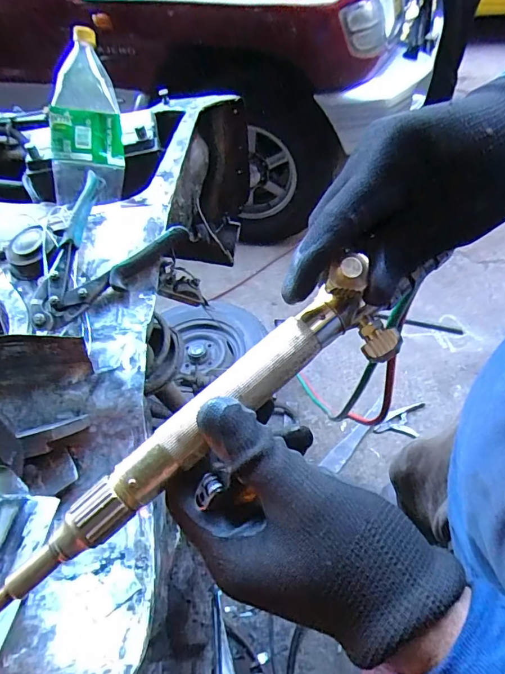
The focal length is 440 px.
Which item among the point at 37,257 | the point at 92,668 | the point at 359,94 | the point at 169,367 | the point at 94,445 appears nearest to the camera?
the point at 92,668

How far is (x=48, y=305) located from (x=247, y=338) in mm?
1177

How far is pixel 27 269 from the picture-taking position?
518 millimetres

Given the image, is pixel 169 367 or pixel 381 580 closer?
pixel 381 580

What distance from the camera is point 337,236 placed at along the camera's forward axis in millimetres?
223

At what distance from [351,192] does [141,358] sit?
0.306 meters

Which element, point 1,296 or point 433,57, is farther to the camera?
point 433,57

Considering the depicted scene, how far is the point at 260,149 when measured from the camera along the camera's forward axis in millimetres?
1914

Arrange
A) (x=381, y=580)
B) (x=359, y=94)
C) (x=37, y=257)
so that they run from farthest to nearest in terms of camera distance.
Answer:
(x=359, y=94), (x=37, y=257), (x=381, y=580)

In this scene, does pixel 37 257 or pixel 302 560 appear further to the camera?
pixel 37 257

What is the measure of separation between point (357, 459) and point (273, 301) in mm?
820

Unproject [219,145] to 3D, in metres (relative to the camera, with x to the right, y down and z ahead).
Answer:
(-0.066, -0.386, 0.878)

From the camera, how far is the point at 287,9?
5.065 feet

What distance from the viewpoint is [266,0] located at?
4.742ft

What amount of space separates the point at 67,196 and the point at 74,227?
12.38 inches

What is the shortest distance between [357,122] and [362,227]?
68.71 inches

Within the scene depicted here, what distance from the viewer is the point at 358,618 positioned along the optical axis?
18.7cm

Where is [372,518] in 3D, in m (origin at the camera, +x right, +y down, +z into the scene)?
(0.055, 0.083, 0.199)

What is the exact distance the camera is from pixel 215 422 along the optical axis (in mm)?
213

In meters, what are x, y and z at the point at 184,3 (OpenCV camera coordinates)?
(-0.228, -1.122, 1.463)

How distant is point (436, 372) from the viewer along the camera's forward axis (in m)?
1.645

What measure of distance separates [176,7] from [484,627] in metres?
1.837

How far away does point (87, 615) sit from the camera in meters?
0.359
